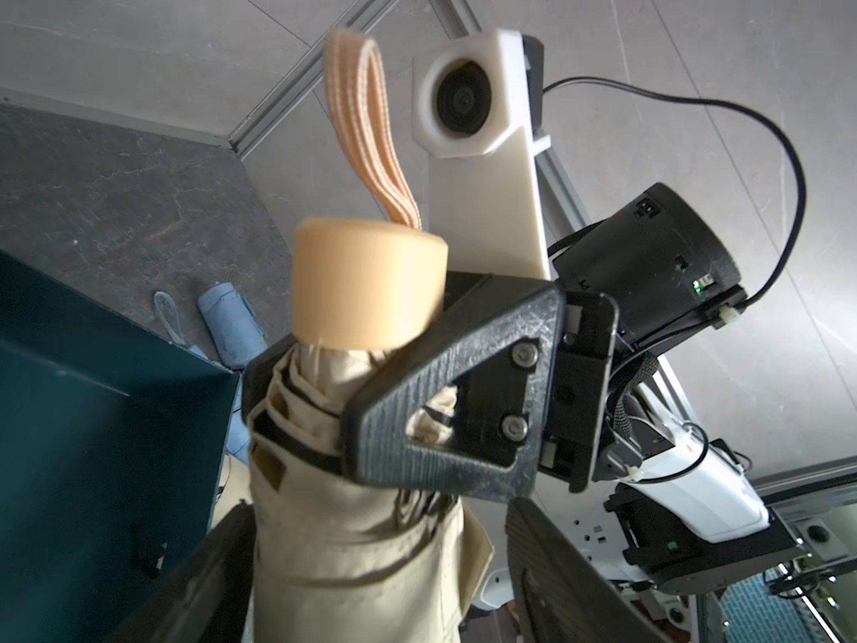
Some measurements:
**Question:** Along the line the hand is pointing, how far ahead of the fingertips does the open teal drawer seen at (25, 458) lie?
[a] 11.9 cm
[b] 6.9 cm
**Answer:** [b] 6.9 cm

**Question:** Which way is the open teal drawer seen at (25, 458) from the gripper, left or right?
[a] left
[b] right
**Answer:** [a] left

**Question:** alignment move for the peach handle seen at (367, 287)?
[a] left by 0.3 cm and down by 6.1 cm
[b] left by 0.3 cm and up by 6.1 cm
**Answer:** [b] left by 0.3 cm and up by 6.1 cm

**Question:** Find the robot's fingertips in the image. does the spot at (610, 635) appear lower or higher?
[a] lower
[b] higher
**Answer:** [a] lower

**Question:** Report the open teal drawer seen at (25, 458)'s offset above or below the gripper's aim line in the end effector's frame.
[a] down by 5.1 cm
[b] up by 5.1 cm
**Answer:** [a] down by 5.1 cm

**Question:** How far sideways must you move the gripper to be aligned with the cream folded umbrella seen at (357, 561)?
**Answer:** Left by 0.5 cm

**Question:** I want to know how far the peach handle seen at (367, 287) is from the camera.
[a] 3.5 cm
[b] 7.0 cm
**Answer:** [b] 7.0 cm

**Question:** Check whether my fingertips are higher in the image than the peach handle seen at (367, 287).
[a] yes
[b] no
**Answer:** [b] no

